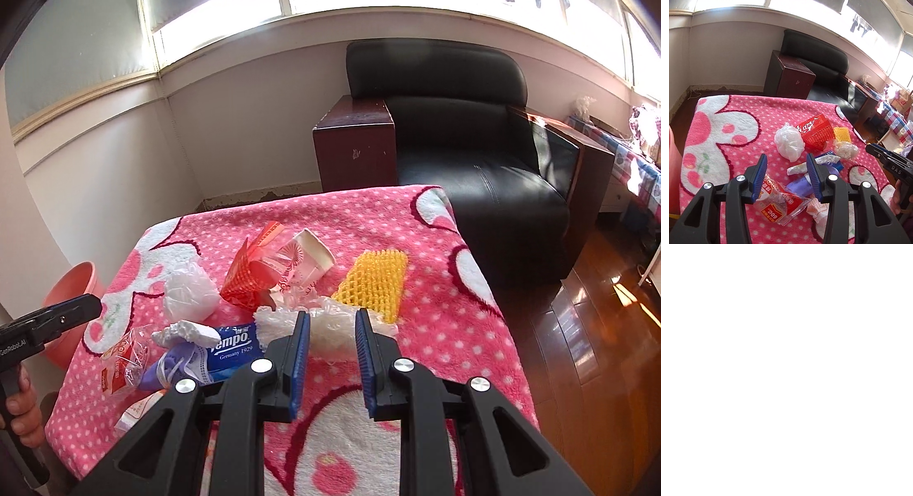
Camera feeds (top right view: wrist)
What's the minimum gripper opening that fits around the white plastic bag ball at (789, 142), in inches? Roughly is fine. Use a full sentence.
The width across the white plastic bag ball at (789, 142) works out to 3 inches.
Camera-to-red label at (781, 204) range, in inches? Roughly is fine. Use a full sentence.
Looking through the camera, the red label at (781, 204) is about 5 inches away.
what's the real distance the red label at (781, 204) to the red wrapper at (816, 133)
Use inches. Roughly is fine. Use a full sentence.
A straight line from the red label at (781, 204) to the red wrapper at (816, 133) would be 6 inches long.
